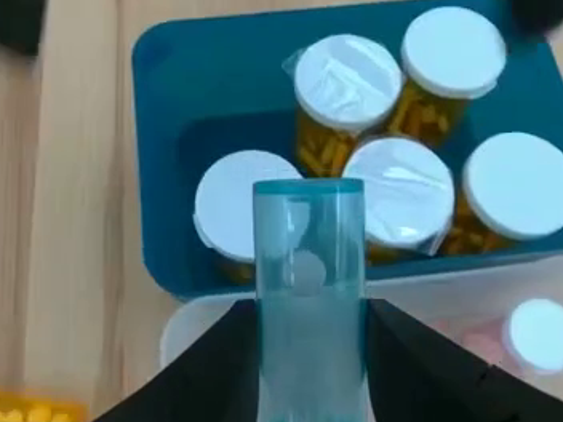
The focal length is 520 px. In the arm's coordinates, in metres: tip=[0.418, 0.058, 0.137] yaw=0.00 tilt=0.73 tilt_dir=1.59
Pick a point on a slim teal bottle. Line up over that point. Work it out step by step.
Slim teal bottle: at (307, 261)
Spot straight below the gripper: (308, 318)
Offset right in the picture ~ -0.001 m
Offset up in the picture ~ 0.007 m
Picture right, in the arm's axes = (cos(yaw), sin(yaw)) = (cos(0.00), sin(0.00)) = (1.000, 0.000)
Picture up, in the arm's axes = (-sin(yaw), cos(yaw)) = (0.000, 1.000)
Move = offset right * picture right + offset up * picture up = -0.001 * (1.000, 0.000) + 0.007 * (0.000, 1.000) = (-0.001, 0.007) m
Target = tip + move = (0.418, 0.058) + (-0.001, 0.007) = (0.417, 0.065) m
Length of the move = sqrt((-0.001)**2 + 0.007**2) = 0.007 m
Already lined up (within 0.02 m)? 0.007 < 0.02, so yes
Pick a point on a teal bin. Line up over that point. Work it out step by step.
Teal bin: at (157, 69)
Spot straight below the gripper: (308, 318)
Offset right in the picture ~ -0.058 m
Offset up in the picture ~ 0.133 m
Picture right, in the arm's axes = (cos(yaw), sin(yaw)) = (cos(0.00), sin(0.00)) = (1.000, 0.000)
Picture up, in the arm's axes = (-sin(yaw), cos(yaw)) = (0.000, 1.000)
Move = offset right * picture right + offset up * picture up = -0.058 * (1.000, 0.000) + 0.133 * (0.000, 1.000) = (-0.058, 0.133) m
Target = tip + move = (0.418, 0.058) + (-0.058, 0.133) = (0.360, 0.191) m
Length of the move = sqrt((-0.058)**2 + 0.133**2) = 0.145 m
Already lined up (within 0.02 m)? 0.145 >= 0.02, so no
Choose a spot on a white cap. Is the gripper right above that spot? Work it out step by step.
White cap: at (539, 334)
Spot straight below the gripper: (308, 318)
Offset right in the picture ~ 0.091 m
Offset up in the picture ~ 0.011 m, after correcting for the viewing angle (in raw pixels, the point is below the landing spot)
Picture right, in the arm's axes = (cos(yaw), sin(yaw)) = (cos(0.00), sin(0.00)) = (1.000, 0.000)
Picture up, in the arm's axes = (-sin(yaw), cos(yaw)) = (0.000, 1.000)
Move = offset right * picture right + offset up * picture up = 0.091 * (1.000, 0.000) + 0.011 * (0.000, 1.000) = (0.091, 0.011) m
Target = tip + move = (0.418, 0.058) + (0.091, 0.011) = (0.509, 0.069) m
Length of the move = sqrt(0.091**2 + 0.011**2) = 0.092 m
Lined up (within 0.02 m)? 0.092 >= 0.02, so no
